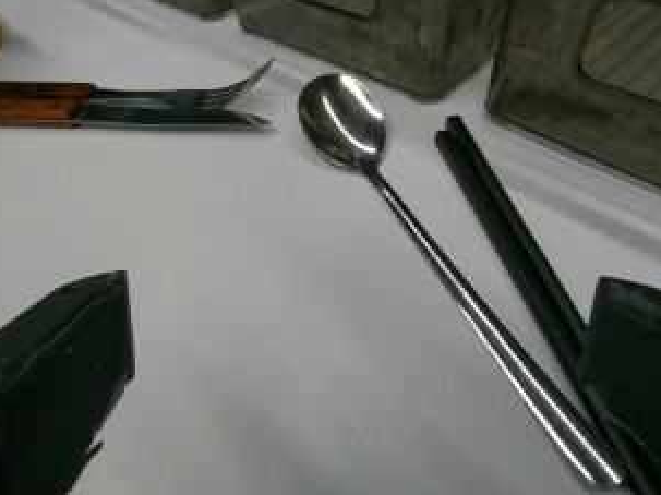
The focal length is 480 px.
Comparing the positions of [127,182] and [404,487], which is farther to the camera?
[127,182]

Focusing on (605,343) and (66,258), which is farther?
(66,258)

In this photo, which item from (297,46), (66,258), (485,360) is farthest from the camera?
(297,46)

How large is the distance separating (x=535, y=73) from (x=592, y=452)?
13.6cm

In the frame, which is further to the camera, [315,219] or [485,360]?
[315,219]

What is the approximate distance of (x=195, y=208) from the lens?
0.639ft

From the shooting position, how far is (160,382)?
14.5cm

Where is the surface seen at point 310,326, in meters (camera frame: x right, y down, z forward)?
(-0.007, 0.026, 0.154)

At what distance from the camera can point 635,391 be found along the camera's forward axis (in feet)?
0.252

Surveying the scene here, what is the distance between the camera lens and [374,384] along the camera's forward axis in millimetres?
140

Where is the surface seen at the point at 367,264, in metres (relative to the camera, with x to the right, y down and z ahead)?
(0.013, 0.006, 0.168)

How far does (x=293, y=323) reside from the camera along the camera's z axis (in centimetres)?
15.5

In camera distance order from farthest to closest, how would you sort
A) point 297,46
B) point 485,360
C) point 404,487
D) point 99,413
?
1. point 297,46
2. point 485,360
3. point 404,487
4. point 99,413

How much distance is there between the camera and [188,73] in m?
0.268

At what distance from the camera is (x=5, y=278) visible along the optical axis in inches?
7.04

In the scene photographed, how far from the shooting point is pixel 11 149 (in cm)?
23.6

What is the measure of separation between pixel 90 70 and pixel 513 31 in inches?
9.42

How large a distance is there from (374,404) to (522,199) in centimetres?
10.1

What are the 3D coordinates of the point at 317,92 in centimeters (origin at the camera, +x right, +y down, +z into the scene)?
(-0.6, -6.7, 20.7)

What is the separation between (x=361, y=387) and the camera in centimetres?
13.9

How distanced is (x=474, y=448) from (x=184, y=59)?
25.7 centimetres

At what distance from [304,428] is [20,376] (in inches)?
3.56

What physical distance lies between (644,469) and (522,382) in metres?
0.033
